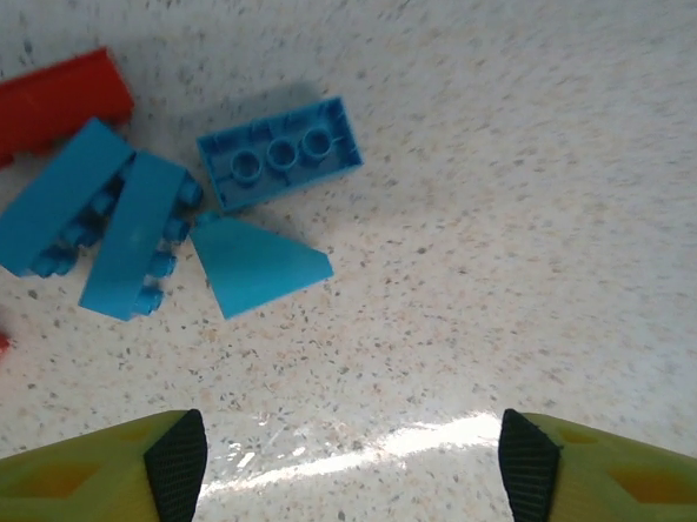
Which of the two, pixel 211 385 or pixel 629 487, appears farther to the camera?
pixel 211 385

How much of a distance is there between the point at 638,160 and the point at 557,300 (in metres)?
0.09

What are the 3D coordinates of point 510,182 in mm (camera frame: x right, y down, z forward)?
(84, -41, 239)

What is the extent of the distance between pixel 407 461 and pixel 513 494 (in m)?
0.15

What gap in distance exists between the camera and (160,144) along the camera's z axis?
8.05 inches

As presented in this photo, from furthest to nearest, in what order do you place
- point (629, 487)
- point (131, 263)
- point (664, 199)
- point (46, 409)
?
point (664, 199), point (46, 409), point (131, 263), point (629, 487)

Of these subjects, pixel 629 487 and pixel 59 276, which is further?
pixel 59 276

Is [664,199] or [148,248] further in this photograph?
[664,199]

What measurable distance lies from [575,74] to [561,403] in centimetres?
17.8

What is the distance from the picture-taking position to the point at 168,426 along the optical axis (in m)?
0.08

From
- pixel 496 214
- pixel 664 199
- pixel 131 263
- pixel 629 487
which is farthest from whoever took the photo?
pixel 664 199

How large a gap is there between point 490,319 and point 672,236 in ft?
0.40

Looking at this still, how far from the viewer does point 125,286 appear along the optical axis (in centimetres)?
17.3

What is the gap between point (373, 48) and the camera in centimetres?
22.4

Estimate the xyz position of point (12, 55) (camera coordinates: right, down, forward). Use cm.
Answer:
(-14.2, -8.7, 19.2)

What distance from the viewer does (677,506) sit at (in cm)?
5.7

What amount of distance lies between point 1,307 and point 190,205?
9.0cm

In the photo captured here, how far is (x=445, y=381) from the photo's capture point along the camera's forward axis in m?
0.23

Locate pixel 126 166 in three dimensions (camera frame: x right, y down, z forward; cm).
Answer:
(-8.6, -3.7, 17.6)

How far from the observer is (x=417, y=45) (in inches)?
8.99

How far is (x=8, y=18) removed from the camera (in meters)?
0.19

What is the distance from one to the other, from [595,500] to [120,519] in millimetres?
65

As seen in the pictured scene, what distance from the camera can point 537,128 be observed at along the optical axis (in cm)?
24.2
